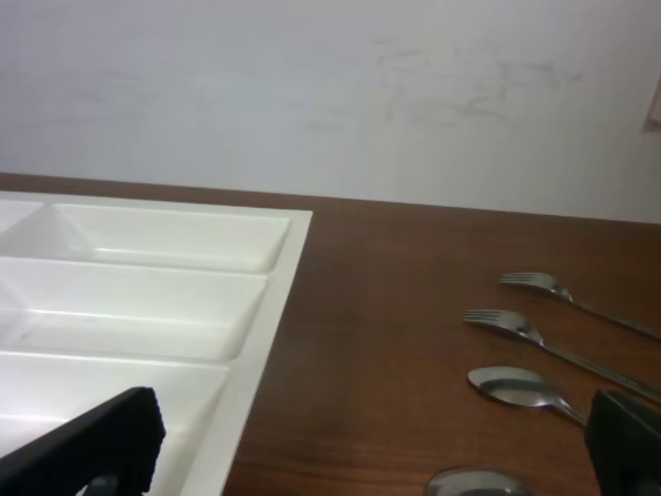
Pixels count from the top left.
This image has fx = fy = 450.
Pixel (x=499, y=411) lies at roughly 30.3 centimeters from the camera.
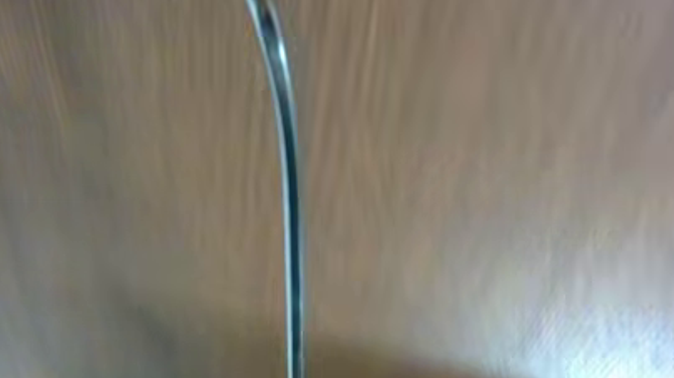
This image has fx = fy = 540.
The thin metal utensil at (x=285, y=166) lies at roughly 18.3 centimeters from the camera.
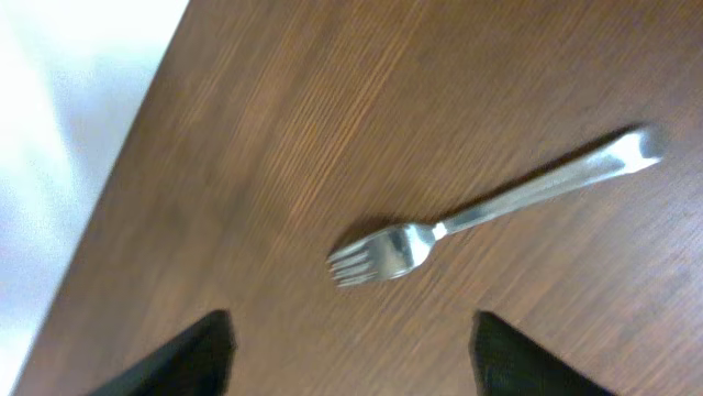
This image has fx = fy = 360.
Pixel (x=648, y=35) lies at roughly 17.2 centimeters from the camera.
